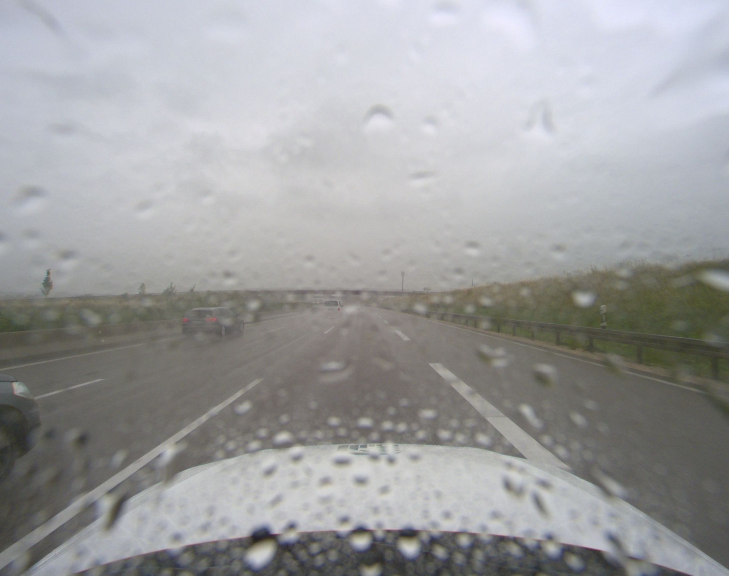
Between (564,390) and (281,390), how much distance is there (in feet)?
15.9

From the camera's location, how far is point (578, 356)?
10.2 metres

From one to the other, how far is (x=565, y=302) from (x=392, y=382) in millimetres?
18781

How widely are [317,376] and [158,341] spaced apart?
9.08 meters

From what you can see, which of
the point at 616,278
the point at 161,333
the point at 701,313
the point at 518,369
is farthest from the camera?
the point at 616,278

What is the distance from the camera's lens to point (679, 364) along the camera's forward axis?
30.5 feet

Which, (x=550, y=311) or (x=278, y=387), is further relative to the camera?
(x=550, y=311)

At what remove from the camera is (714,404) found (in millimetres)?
5230

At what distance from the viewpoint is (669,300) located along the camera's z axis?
1466cm

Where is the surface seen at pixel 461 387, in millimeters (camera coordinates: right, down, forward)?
(1714, 1747, 6625)

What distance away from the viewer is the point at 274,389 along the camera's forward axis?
667cm

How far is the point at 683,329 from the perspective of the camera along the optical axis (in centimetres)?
1243

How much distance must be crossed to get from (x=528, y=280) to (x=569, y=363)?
24894mm

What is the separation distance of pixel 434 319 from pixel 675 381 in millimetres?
27841

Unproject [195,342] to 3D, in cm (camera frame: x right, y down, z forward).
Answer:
(-710, 225, 1567)

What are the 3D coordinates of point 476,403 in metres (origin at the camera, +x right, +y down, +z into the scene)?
(1.71, 1.75, 5.70)

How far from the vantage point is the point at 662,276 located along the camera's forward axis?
16.9 metres

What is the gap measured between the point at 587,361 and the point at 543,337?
26.2 feet

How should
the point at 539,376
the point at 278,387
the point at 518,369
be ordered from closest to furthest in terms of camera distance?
the point at 278,387 < the point at 539,376 < the point at 518,369

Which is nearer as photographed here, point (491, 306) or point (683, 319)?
point (683, 319)

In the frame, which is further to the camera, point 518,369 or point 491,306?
point 491,306

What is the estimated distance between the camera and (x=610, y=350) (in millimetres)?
12153

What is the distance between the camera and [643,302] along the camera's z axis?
51.7 feet
